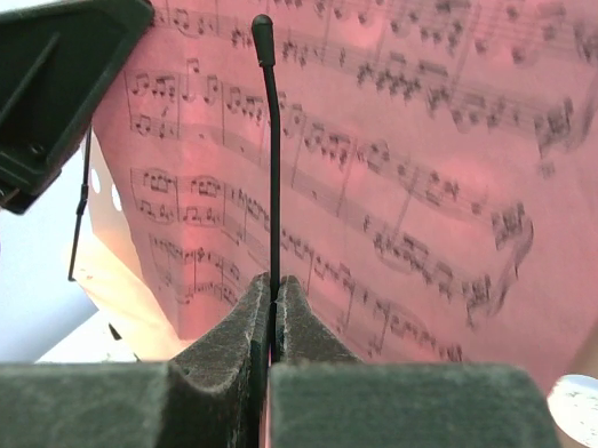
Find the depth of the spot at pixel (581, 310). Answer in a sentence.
I'd say 11.2 cm.
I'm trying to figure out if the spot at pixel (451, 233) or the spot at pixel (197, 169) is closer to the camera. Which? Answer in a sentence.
It's the spot at pixel (451, 233).
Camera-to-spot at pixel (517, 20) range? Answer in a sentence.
It's roughly 10.3 cm from the lens.
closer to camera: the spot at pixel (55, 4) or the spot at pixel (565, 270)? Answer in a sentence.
The spot at pixel (565, 270) is closest.
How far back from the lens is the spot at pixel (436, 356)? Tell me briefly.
14.8 cm, roughly.
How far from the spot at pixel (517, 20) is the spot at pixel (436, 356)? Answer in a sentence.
That's roughly 10.2 cm.
